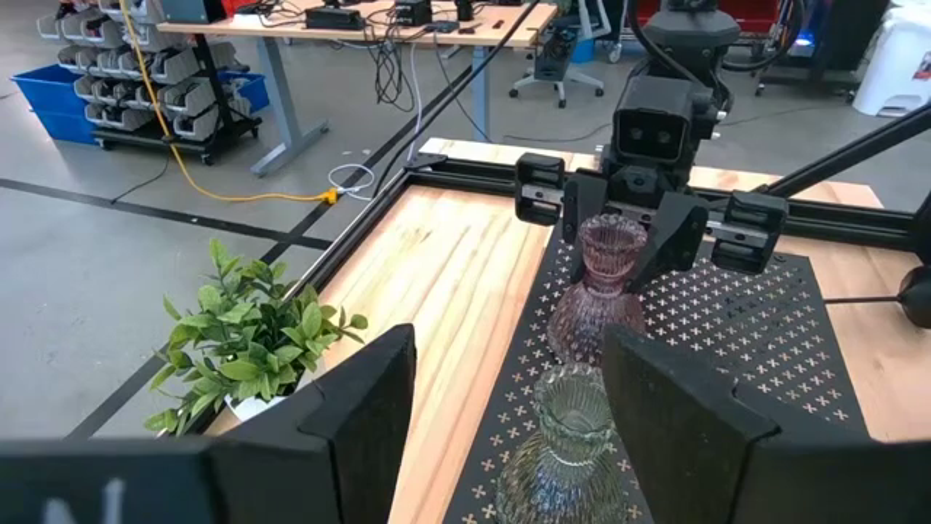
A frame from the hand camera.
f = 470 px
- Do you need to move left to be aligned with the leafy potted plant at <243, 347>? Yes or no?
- yes
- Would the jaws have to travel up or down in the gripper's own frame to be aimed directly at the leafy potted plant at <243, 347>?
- down
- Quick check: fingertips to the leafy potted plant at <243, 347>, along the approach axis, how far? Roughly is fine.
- 0.21 meters
